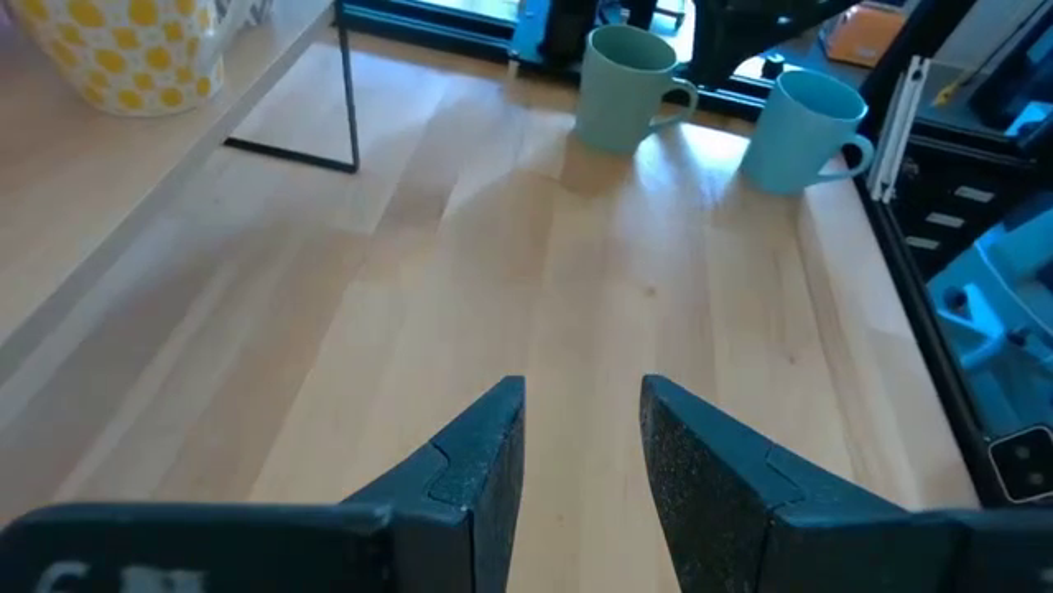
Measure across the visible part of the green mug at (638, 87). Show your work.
Physical size ≈ 11.7 cm
Edges: (631, 151), (645, 30)
Size in the image = √((645 - 631)² + (151 - 30)²) = 122 px
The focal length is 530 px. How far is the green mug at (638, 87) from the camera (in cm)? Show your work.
Distance = focal length × physical size / size in the image = 530 × 11.7 / 122 = 50.8 cm
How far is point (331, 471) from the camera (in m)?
0.31
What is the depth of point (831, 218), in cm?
55.2
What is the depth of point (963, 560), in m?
0.04
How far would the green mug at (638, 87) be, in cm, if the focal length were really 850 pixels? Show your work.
Distance = focal length × physical size / size in the image = 850 × 11.7 / 122 = 81.5 cm
